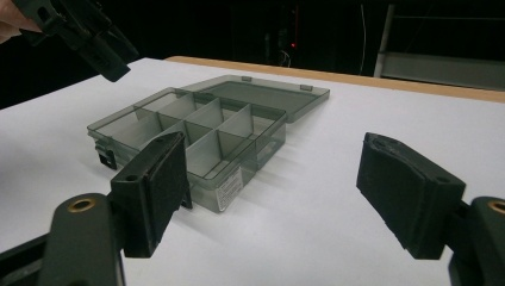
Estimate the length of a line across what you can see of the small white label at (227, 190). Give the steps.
Real size ≈ 3.4 cm
Endpoints: (218, 203), (241, 173)
Size in the image = sqrt((241 - 218)^2 + (203 - 173)^2) = 38 px
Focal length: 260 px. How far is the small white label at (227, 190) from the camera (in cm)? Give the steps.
Depth = focal length * real size / size in the image = 260 * 3.4 / 38 = 23.3 cm
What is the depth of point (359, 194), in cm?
23.3
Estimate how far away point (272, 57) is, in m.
1.822
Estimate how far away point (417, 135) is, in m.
0.303
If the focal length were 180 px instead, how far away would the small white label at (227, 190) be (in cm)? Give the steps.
Depth = focal length * real size / size in the image = 180 * 3.4 / 38 = 16.1 cm
